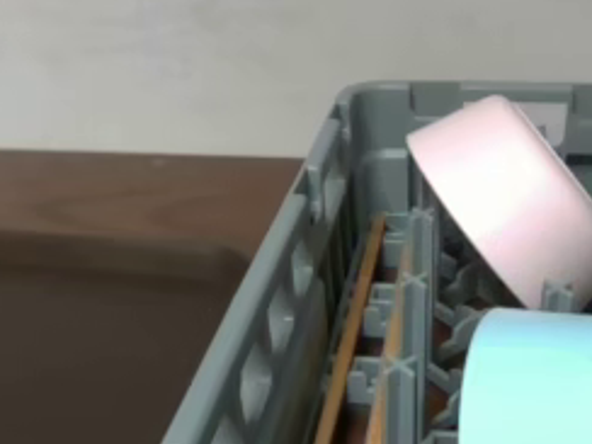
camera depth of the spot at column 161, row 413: 36.6 centimeters
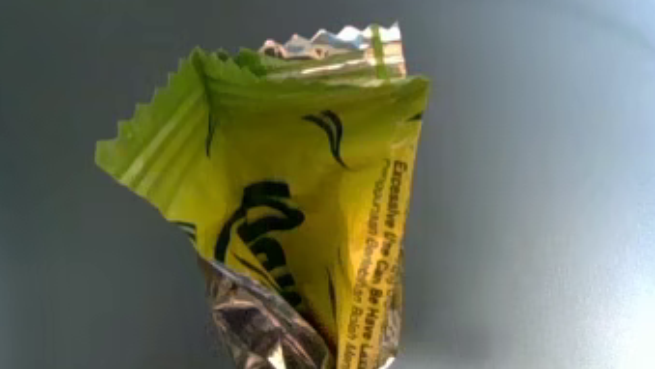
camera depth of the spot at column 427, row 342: 11.3 centimeters
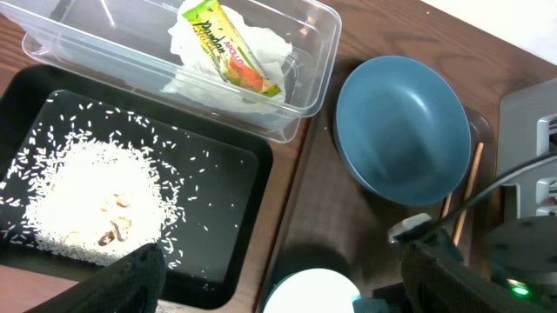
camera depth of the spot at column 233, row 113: 33.6 centimeters
